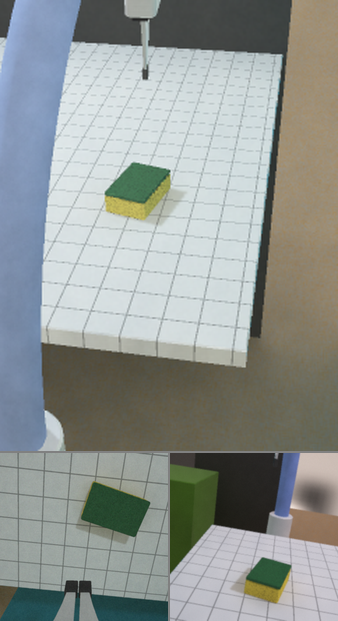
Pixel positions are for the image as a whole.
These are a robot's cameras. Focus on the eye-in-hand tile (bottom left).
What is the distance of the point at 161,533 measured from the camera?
402 mm

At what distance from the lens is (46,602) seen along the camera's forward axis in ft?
2.902

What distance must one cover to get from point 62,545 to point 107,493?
0.143 metres

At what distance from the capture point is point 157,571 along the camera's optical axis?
0.430 m

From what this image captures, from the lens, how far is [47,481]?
1.220 feet

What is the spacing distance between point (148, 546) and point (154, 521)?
5.2cm

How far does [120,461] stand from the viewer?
35.9 centimetres

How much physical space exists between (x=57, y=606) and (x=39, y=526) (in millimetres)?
566

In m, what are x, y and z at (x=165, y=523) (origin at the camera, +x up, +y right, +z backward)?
(0.026, 0.161, -0.395)

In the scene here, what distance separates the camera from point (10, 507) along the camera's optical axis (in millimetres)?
388

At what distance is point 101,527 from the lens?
40.0 centimetres

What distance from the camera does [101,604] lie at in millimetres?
911

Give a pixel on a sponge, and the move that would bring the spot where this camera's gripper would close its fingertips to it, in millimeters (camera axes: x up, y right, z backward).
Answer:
[114, 509], offset (88, 58, -179)

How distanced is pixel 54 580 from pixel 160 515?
259 mm

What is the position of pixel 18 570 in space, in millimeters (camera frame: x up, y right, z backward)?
(-73, -142, -433)
